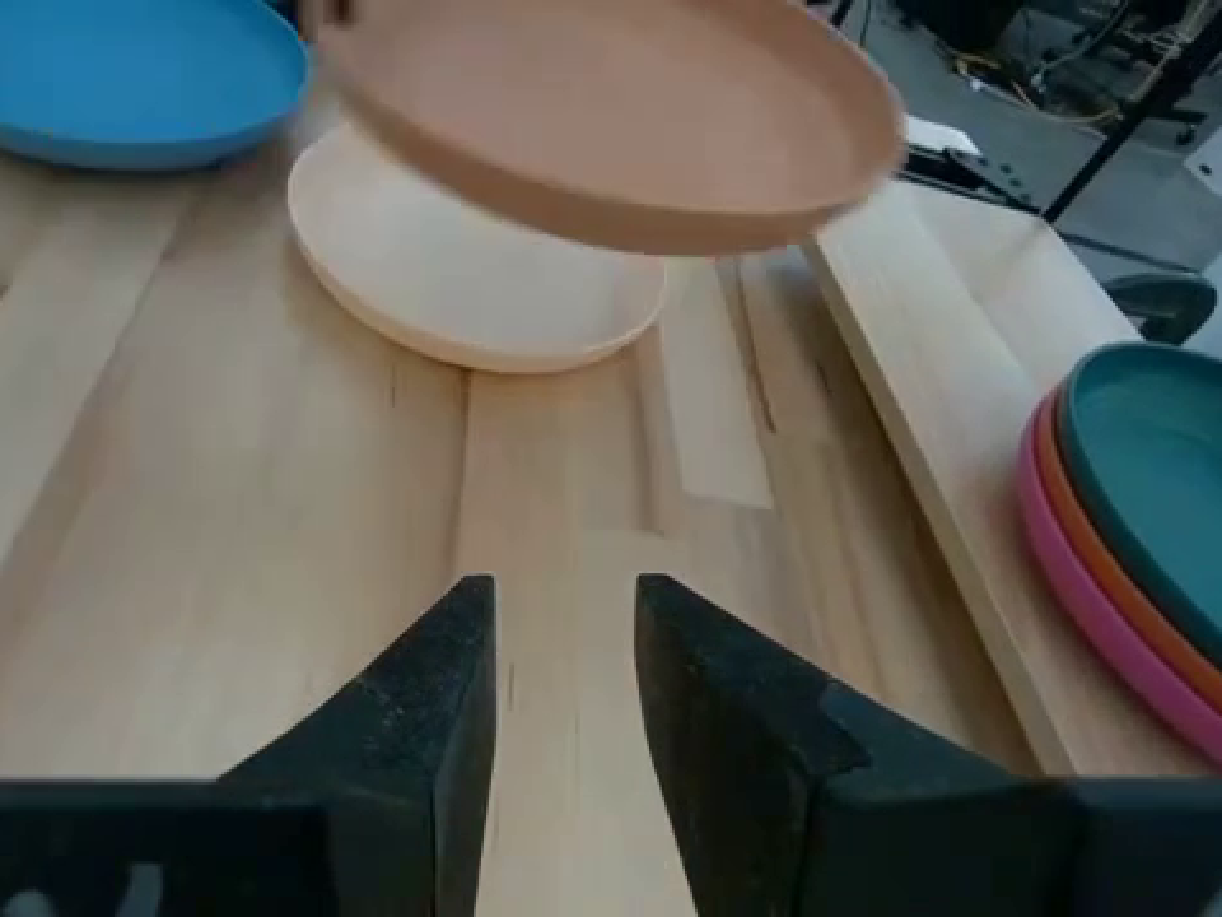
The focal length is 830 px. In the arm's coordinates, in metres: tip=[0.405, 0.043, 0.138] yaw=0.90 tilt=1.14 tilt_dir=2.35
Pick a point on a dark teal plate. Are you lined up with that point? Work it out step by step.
Dark teal plate: at (1190, 441)
Where the gripper would land if it went straight down: (384, 916)
Error right in the picture ≈ 0.307 m
Error up in the picture ≈ 0.180 m
Picture right, in the arm's axes = (cos(yaw), sin(yaw)) = (cos(0.90), sin(0.90)) = (0.622, 0.783)
Picture up, in the arm's axes = (-sin(yaw), cos(yaw)) = (-0.783, 0.622)
Move = error right × picture right + error up × picture up = 0.307 × (0.622, 0.783) + 0.180 × (-0.783, 0.622) = (0.050, 0.352) m
Goal = tip + move = (0.405, 0.043) + (0.050, 0.352) = (0.455, 0.395) m
Distance to move = √(0.050² + 0.352²) = 0.356 m
Lined up (within 0.02 m)? 0.356 ≥ 0.02, so no
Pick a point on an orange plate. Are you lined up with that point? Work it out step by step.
Orange plate: at (1218, 689)
Where the gripper would land if it went straight down: (384, 916)
Error right in the picture ≈ 0.223 m
Error up in the picture ≈ 0.054 m
Picture right, in the arm's axes = (cos(yaw), sin(yaw)) = (cos(0.90), sin(0.90)) = (0.622, 0.783)
Picture up, in the arm's axes = (-sin(yaw), cos(yaw)) = (-0.783, 0.622)
Move = error right × picture right + error up × picture up = 0.223 × (0.622, 0.783) + 0.054 × (-0.783, 0.622) = (0.096, 0.208) m
Goal = tip + move = (0.405, 0.043) + (0.096, 0.208) = (0.501, 0.251) m
Distance to move = √(0.096² + 0.208²) = 0.229 m
Lined up (within 0.02 m)? 0.229 ≥ 0.02, so no
